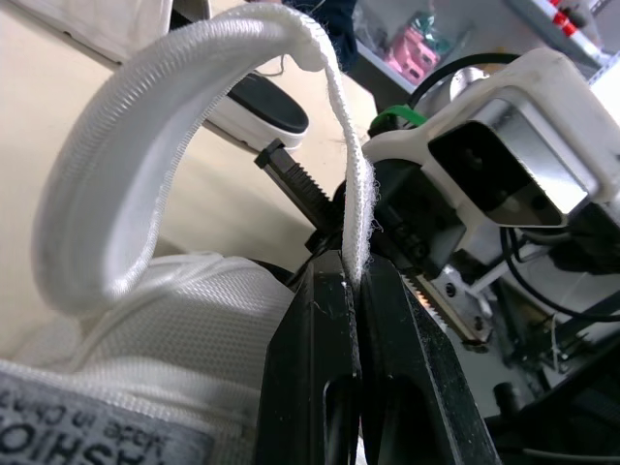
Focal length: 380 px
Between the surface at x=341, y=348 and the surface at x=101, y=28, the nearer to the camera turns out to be the surface at x=341, y=348.
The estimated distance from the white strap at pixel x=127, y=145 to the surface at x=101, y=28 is 230 millimeters.
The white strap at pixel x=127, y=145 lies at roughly 66 millimeters from the camera.
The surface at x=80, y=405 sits 71 millimeters from the camera.
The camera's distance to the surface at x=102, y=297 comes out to 84 millimeters.
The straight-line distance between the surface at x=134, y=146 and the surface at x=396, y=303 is 54 millimeters.
